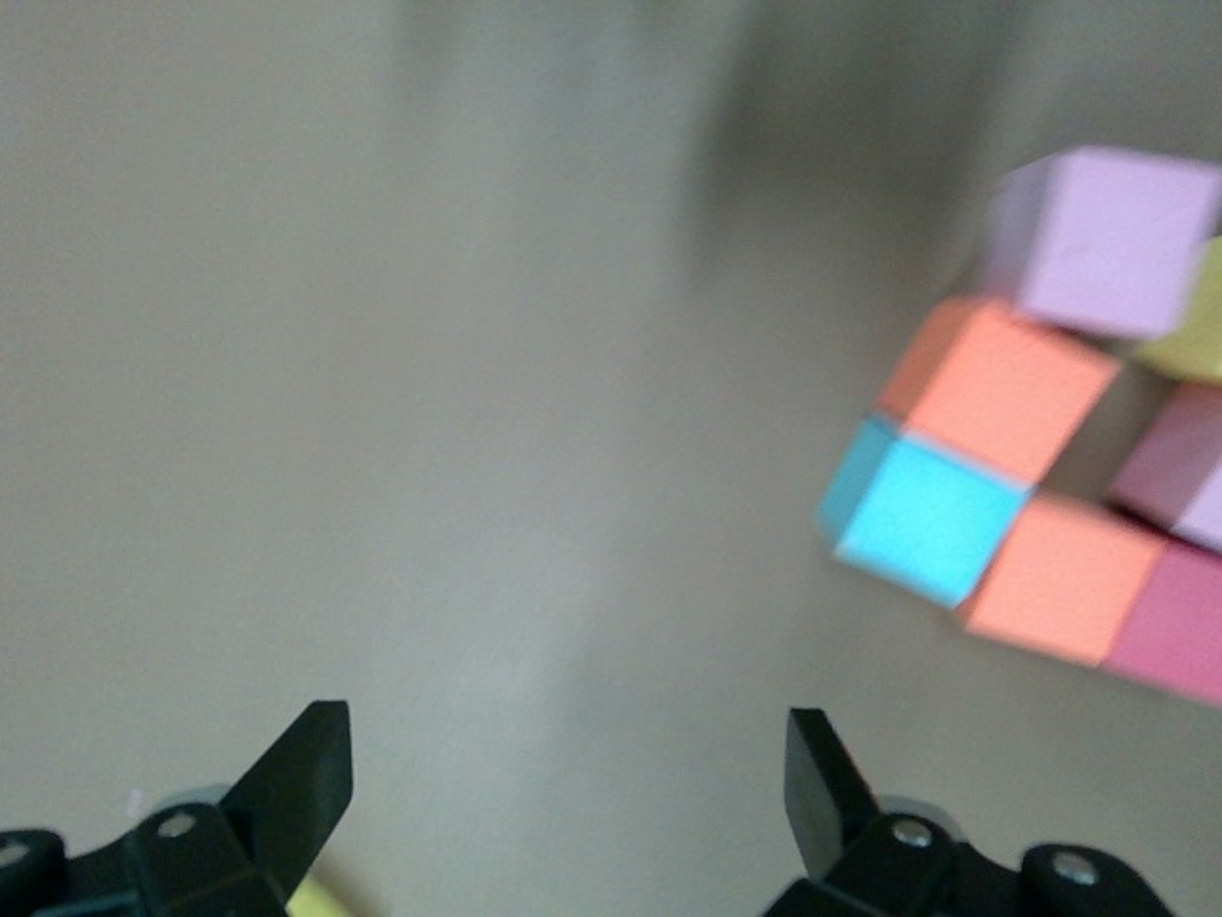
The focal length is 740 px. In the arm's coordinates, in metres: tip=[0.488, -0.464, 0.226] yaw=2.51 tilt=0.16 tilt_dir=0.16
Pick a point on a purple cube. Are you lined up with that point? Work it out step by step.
Purple cube: pixel (1100, 230)
Spot straight below the gripper: (647, 496)
Error right in the picture ≈ 0.179 m
Error up in the picture ≈ 0.124 m
Picture right, in the arm's axes = (cos(yaw), sin(yaw)) = (cos(2.51), sin(2.51)) = (-0.807, 0.590)
Picture up, in the arm's axes = (-sin(yaw), cos(yaw)) = (-0.590, -0.807)
Move = error right × picture right + error up × picture up = 0.179 × (-0.807, 0.590) + 0.124 × (-0.590, -0.807) = (-0.218, 0.006) m
New position = tip + move = (0.488, -0.464) + (-0.218, 0.006) = (0.270, -0.458) m
Length of the move = √((-0.218)² + 0.006²) = 0.218 m
Lined up (within 0.02 m)? 0.218 ≥ 0.02, so no
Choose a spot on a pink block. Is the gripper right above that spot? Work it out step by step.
Pink block: pixel (1169, 644)
Spot straight below the gripper: (647, 496)
Error right in the picture ≈ 0.233 m
Error up in the picture ≈ -0.050 m
Picture right, in the arm's axes = (cos(yaw), sin(yaw)) = (cos(2.51), sin(2.51)) = (-0.807, 0.590)
Picture up, in the arm's axes = (-sin(yaw), cos(yaw)) = (-0.590, -0.807)
Move = error right × picture right + error up × picture up = 0.233 × (-0.807, 0.590) + (-0.050) × (-0.590, -0.807) = (-0.159, 0.178) m
New position = tip + move = (0.488, -0.464) + (-0.159, 0.178) = (0.329, -0.286) m
Length of the move = √((-0.159)² + 0.178²) = 0.239 m
Lined up (within 0.02 m)? 0.239 ≥ 0.02, so no
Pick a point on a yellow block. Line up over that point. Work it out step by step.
Yellow block: pixel (1190, 352)
Spot straight below the gripper: (647, 496)
Error right in the picture ≈ 0.239 m
Error up in the picture ≈ 0.075 m
Picture right, in the arm's axes = (cos(yaw), sin(yaw)) = (cos(2.51), sin(2.51)) = (-0.807, 0.590)
Picture up, in the arm's axes = (-sin(yaw), cos(yaw)) = (-0.590, -0.807)
Move = error right × picture right + error up × picture up = 0.239 × (-0.807, 0.590) + 0.075 × (-0.590, -0.807) = (-0.237, 0.080) m
New position = tip + move = (0.488, -0.464) + (-0.237, 0.080) = (0.251, -0.384) m
Length of the move = √((-0.237)² + 0.080²) = 0.250 m
Lined up already (within 0.02 m)? 0.250 ≥ 0.02, so no
